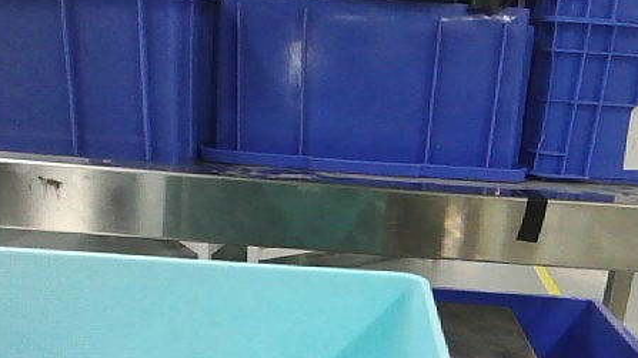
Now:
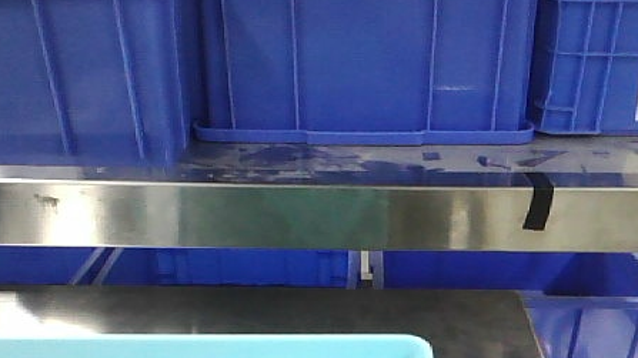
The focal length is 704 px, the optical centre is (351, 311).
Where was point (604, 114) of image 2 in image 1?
[593, 161]
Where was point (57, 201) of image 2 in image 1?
[60, 185]
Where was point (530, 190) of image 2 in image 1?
[524, 201]
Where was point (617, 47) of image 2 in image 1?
[606, 97]
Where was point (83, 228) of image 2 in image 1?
[83, 214]
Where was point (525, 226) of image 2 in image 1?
[519, 237]
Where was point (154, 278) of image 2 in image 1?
hidden
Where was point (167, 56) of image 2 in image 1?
[182, 64]
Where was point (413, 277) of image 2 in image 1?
hidden
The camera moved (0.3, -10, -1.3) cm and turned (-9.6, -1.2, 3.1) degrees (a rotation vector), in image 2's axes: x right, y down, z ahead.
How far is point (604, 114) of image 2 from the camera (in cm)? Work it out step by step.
Same point in image 1: (593, 161)
Lens distortion: small
With the camera's turn undone = (593, 161) rotated by (9.6, 1.2, -3.1) degrees = (611, 16)
Parallax in y = 16 - 114 = -98 px
Pixels from centre = 16 - 311 = -295 px
Depth = (focal length * move down - pixels from centre * move ahead) / parallax = (704 * (-10) - (-295) * (-1.3)) / (-98) = (-7040 - 383.5) / (-98) = -7423.5 / (-98) = 75.8 cm
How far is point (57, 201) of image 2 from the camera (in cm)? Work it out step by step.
Same point in image 1: (60, 185)
Lens distortion: small
With the camera's turn undone = (60, 185) rotated by (9.6, 1.2, -3.1) degrees = (55, 77)
Parallax in y = 77 - 201 = -124 px
Pixels from centre = 77 - 311 = -234 px
Depth = (focal length * move down - pixels from centre * move ahead) / parallax = (704 * (-10) - (-234) * (-1.3)) / (-124) = (-7040 - 304.2) / (-124) = -7344.2 / (-124) = 59.2 cm
